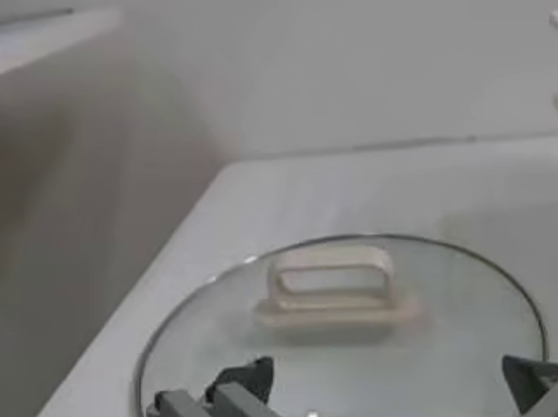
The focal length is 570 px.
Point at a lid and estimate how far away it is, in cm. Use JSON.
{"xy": [386, 317], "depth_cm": 38.4}
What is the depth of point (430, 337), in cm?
40.1
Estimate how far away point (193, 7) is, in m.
0.680
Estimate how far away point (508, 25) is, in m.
0.659
